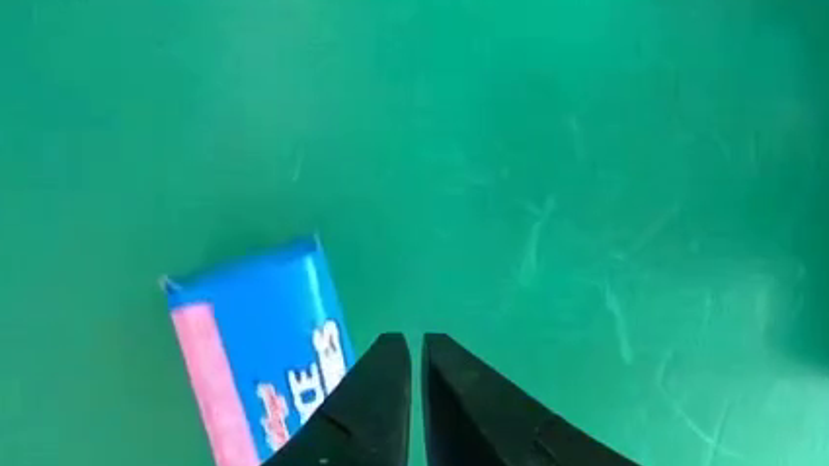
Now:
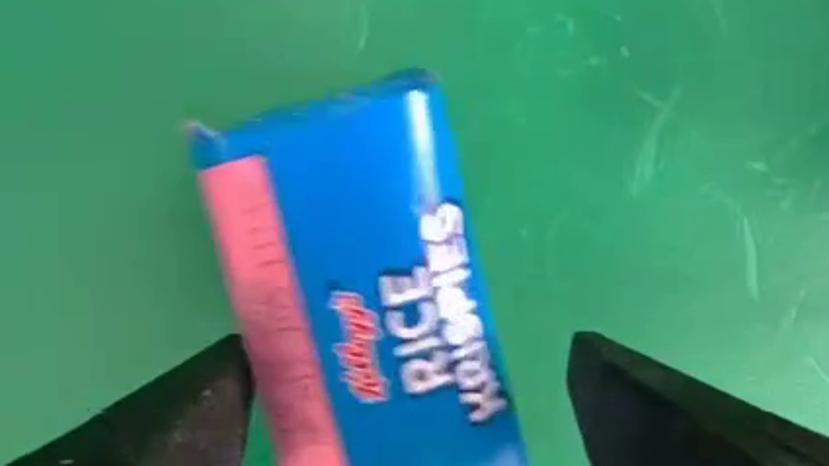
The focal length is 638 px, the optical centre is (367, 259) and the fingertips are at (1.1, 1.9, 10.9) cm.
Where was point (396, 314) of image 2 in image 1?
[300, 397]
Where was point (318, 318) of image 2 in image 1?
[249, 404]
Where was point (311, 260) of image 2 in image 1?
[242, 366]
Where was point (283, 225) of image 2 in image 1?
[223, 346]
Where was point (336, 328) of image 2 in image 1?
[261, 409]
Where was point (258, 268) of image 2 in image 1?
[208, 372]
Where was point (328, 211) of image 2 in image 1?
[252, 334]
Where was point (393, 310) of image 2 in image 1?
[298, 396]
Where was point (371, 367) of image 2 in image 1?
[285, 433]
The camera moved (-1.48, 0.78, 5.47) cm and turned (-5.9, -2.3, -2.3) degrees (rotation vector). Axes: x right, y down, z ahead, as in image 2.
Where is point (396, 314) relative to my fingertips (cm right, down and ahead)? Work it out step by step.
Match in image 1: (300, 397)
Lens distortion: small
Corrected for the turn = (300, 397) rotated by (5.9, 2.3, 2.3) degrees = (323, 327)
Parallax in x = 323 - 396 = -73 px
Pixels from centre = 323 - 367 = -44 px
Depth = (focal length × move right - pixels from centre × move ahead) / parallax = (638 × (-1.48) - (-44) × 5.47) / (-73) = (-944.24 - (-240.68)) / (-73) = -703.56 / (-73) = 9.6 cm
Right of the camera = (x - centre x) × depth / focal length = (396 - 367) × 9.6 / 638 = 0.4 cm
Down from the camera = (y - centre y) × depth / focal length = (314 - 259) × 9.6 / 638 = 0.8 cm
Offset = (right, down, depth) - fingertips = (0.4, 0.8, 9.6) - (1.1, 1.9, 10.9) = (-0.7, -1.1, -1.3) cm
Between the fingers? maybe
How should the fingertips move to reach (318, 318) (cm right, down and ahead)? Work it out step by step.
Match in image 1: (249, 404)
Lens distortion: small
Corrected for the turn = (249, 404) rotated by (5.9, 2.3, 2.3) degrees = (273, 331)
Parallax in x = 273 - 318 = -45 px
Pixels from centre = 273 - 367 = -94 px
Depth = (focal length × move right - pixels from centre × move ahead) / parallax = (638 × (-1.48) - (-94) × 5.47) / (-45) = (-944.24 - (-514.18)) / (-45) = -430.06 / (-45) = 9.6 cm
Right of the camera = (x - centre x) × depth / focal length = (318 - 367) × 9.6 / 638 = -0.7 cm
Down from the camera = (y - centre y) × depth / focal length = (318 - 259) × 9.6 / 638 = 0.9 cm
Offset = (right, down, depth) - fingertips = (-0.7, 0.9, 9.6) - (1.1, 1.9, 10.9) = (-1.8, -1.0, -1.3) cm
Between the fingers? maybe
